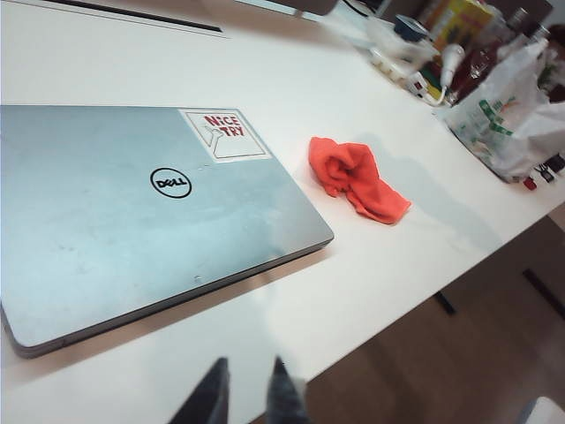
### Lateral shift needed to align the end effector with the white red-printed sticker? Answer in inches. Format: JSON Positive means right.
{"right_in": -3.0}

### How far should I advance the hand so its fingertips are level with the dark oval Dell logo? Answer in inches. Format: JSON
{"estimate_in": 11.8}

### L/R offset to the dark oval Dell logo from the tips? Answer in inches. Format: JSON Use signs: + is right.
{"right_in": -4.4}

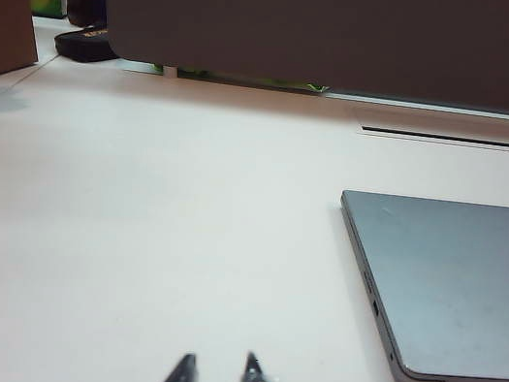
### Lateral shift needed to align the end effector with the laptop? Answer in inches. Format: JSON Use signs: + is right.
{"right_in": 6.7}

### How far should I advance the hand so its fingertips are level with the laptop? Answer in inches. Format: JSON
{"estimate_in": 8.1}

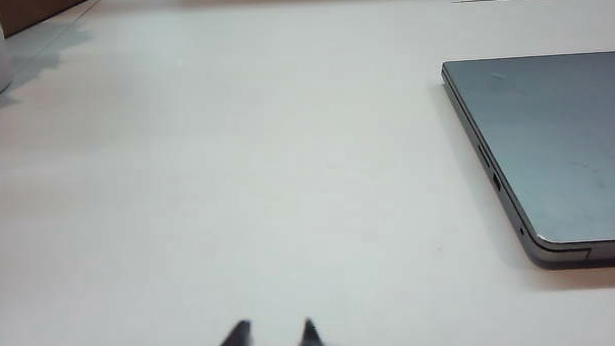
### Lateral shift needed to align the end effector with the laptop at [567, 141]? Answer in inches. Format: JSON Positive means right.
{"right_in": 6.9}

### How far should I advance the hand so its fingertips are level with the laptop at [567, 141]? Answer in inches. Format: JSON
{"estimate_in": 8.6}

